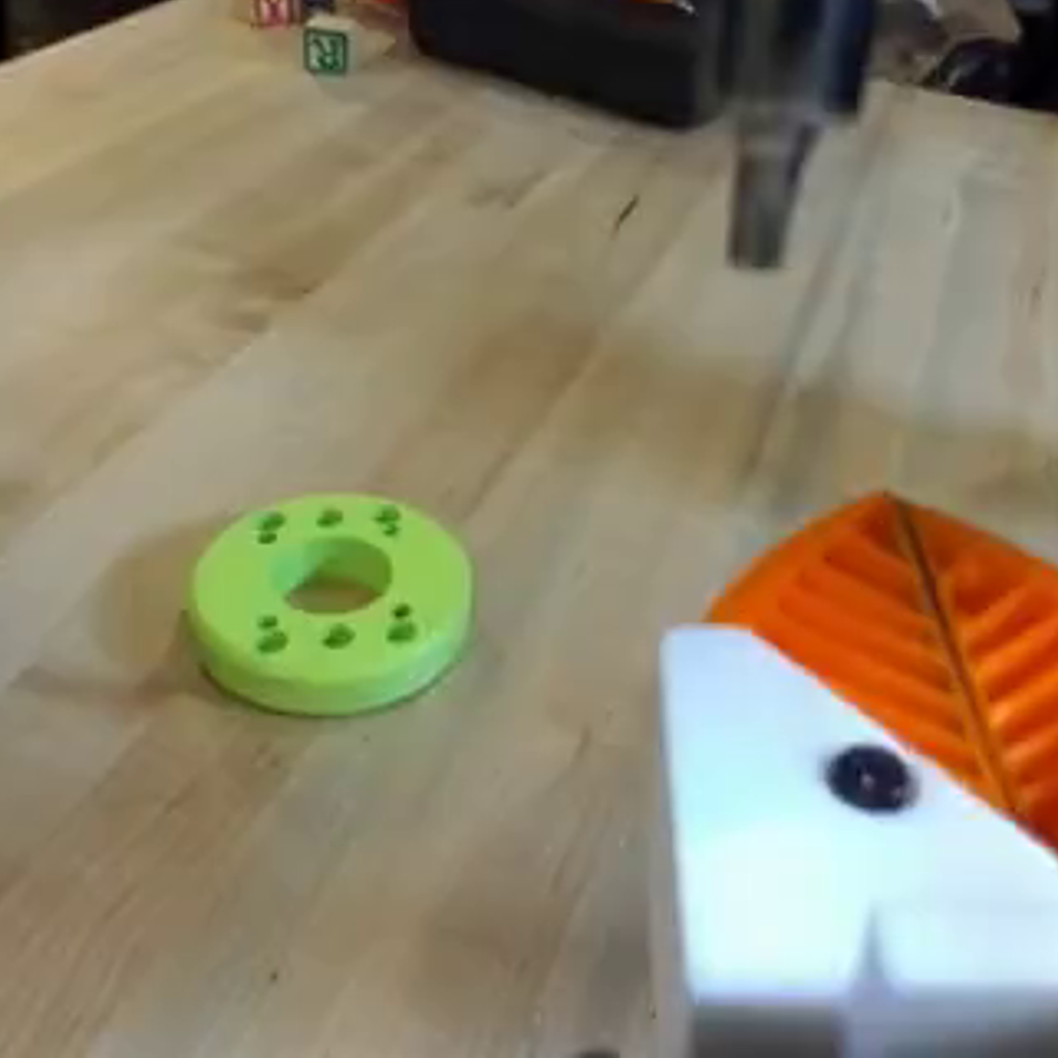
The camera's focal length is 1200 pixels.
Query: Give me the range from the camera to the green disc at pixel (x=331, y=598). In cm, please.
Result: 39.9 centimetres
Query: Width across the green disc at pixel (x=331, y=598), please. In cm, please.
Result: 8.5 centimetres
